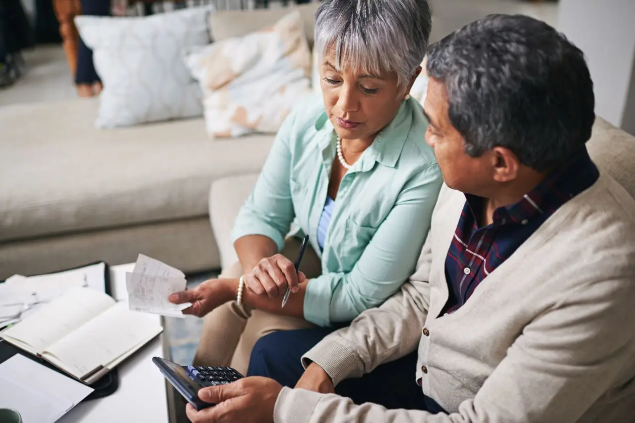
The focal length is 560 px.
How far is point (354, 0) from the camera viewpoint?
110 centimetres

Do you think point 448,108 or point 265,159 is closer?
point 448,108

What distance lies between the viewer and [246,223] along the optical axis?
4.90 feet

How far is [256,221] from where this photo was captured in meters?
1.49

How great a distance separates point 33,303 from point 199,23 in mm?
1562

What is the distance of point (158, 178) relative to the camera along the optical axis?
81.4 inches

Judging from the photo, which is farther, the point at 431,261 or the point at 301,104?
the point at 301,104

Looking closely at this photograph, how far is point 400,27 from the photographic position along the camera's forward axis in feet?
3.51

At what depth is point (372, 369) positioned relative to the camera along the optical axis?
1.17 metres

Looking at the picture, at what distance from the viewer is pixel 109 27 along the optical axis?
93.9 inches

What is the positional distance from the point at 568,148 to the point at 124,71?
2.01m

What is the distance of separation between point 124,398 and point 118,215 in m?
1.07

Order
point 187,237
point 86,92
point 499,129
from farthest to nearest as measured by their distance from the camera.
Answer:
1. point 86,92
2. point 187,237
3. point 499,129

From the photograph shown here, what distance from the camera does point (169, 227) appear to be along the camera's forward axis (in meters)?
2.15

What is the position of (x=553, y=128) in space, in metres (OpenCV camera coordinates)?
(0.32, -0.11, 0.77)

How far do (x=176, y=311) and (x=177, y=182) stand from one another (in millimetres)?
957

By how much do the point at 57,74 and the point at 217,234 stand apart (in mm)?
3308

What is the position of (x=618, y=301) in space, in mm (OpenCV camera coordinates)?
(417, 126, 780)

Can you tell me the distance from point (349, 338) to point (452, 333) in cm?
25

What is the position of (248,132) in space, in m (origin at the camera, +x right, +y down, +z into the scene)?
(-0.29, -0.33, 2.37)

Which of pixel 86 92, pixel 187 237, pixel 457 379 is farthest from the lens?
pixel 86 92

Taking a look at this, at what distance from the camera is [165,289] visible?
123 centimetres

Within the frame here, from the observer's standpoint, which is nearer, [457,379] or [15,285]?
[457,379]
